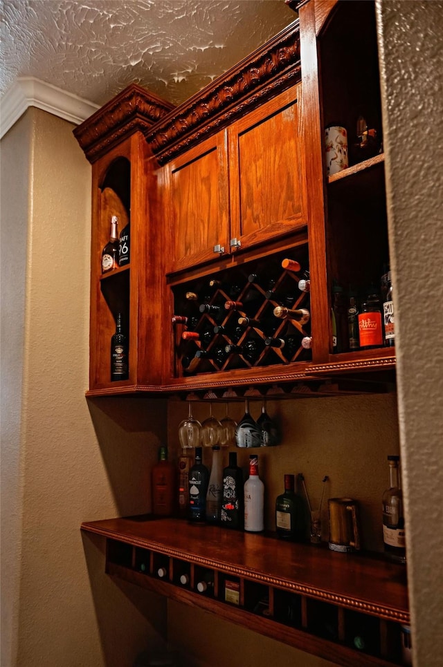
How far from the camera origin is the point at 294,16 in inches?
74.2

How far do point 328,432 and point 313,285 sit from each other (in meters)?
0.66

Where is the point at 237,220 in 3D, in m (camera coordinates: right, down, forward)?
(0.06, -0.41, 1.86)

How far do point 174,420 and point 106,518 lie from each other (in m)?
0.54

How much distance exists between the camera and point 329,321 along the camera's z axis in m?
1.43

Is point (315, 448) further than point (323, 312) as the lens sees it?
Yes

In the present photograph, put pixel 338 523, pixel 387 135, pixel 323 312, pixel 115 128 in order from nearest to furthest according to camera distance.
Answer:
1. pixel 387 135
2. pixel 323 312
3. pixel 338 523
4. pixel 115 128

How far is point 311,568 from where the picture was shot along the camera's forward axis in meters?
1.51

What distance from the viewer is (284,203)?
171 cm

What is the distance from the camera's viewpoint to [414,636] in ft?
1.45

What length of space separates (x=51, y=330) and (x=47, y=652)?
1286 mm

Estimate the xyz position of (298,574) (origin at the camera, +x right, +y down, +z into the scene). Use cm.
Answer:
(22, 67, 144)

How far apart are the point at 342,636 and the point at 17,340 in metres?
1.64

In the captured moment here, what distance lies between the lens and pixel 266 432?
6.35 feet

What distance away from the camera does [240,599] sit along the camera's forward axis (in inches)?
62.5

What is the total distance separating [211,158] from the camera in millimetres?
2002

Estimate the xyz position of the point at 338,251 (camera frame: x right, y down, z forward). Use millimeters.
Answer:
(335, -233, 1476)

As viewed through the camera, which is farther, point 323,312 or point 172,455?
point 172,455

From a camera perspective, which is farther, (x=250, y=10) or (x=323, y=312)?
(x=250, y=10)

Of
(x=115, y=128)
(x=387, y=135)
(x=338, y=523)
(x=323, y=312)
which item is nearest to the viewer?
(x=387, y=135)

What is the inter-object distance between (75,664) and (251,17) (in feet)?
8.56

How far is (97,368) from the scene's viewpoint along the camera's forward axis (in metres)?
2.29

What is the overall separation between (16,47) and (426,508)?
2.22 metres
